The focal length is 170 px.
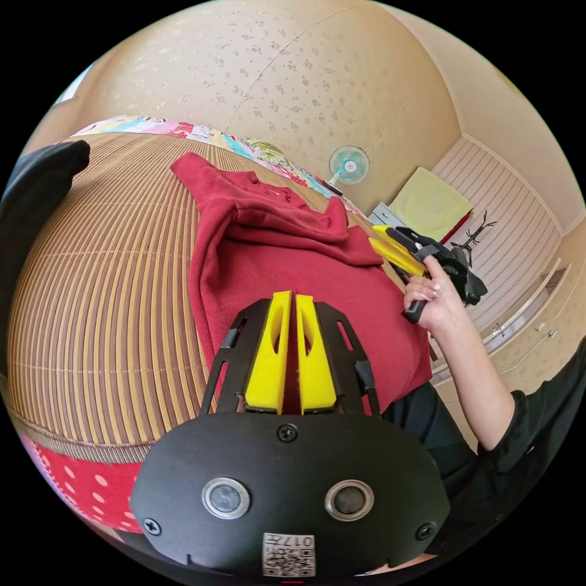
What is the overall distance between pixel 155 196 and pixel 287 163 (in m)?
1.226

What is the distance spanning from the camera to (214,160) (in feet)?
1.368

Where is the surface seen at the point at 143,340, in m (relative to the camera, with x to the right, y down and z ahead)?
(-0.110, 0.030, 0.094)

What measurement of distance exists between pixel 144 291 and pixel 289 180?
89.9 centimetres

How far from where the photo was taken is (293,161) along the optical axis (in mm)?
1406

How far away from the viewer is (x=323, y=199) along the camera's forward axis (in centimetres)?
86.3

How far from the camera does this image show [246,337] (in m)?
0.088

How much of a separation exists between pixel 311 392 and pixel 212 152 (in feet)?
2.577

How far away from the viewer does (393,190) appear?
208.6 centimetres

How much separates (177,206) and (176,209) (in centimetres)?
1.2

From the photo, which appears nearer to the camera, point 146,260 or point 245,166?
point 146,260

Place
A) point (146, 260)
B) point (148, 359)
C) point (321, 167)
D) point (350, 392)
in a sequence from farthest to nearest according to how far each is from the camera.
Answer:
point (321, 167)
point (146, 260)
point (148, 359)
point (350, 392)

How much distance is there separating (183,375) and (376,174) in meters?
2.659

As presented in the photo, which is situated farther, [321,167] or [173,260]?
[321,167]

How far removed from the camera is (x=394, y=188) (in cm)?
206.1

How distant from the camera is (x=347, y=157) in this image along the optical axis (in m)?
1.265

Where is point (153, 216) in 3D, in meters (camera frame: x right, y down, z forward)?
(-0.184, -0.106, 0.163)

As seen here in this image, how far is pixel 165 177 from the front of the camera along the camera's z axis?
22.2 centimetres

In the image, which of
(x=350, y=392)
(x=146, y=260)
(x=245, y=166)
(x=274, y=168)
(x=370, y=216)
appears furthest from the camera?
(x=370, y=216)

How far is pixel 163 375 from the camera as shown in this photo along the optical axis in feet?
0.295

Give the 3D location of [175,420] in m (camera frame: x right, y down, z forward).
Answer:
(-0.076, 0.077, 0.077)

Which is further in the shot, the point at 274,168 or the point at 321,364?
the point at 274,168
